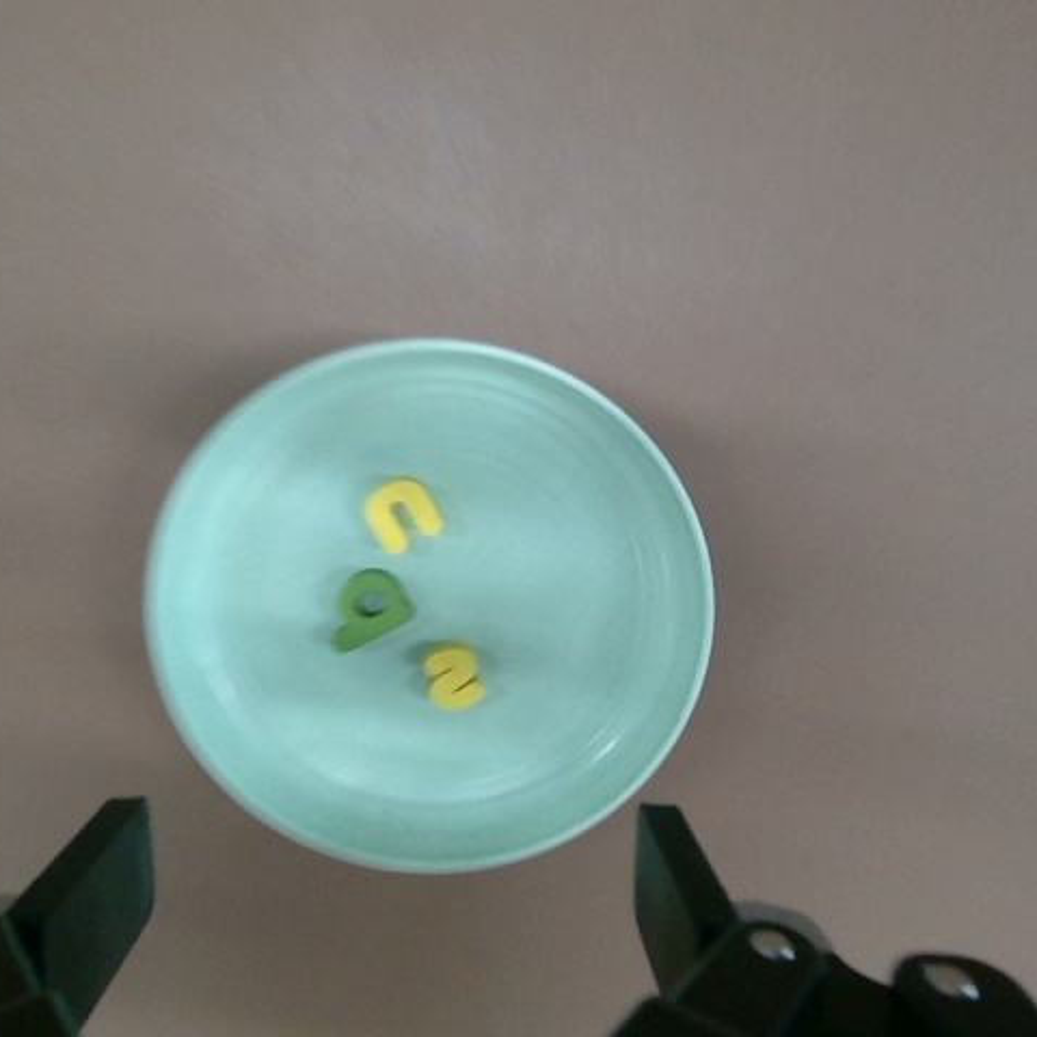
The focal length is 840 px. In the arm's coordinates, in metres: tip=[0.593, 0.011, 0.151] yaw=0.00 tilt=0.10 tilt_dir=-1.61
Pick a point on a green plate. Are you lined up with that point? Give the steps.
Green plate: at (625, 735)
Going straight down, the gripper lands at: (425, 592)
Offset right in the picture ≈ 0.074 m
Offset up in the picture ≈ -0.054 m
Picture right, in the arm's axes = (cos(yaw), sin(yaw)) = (cos(0.00), sin(0.00)) = (1.000, 0.000)
Picture up, in the arm's axes = (-sin(yaw), cos(yaw)) = (0.000, 1.000)
Move = offset right × picture right + offset up × picture up = 0.074 × (1.000, 0.000) + (-0.054) × (0.000, 1.000) = (0.074, -0.054) m
New position = tip + move = (0.593, 0.011) + (0.074, -0.054) = (0.667, -0.043) m
Length of the move = √(0.074² + (-0.054)²) = 0.092 m
Lined up (within 0.02 m)? 0.092 ≥ 0.02, so no
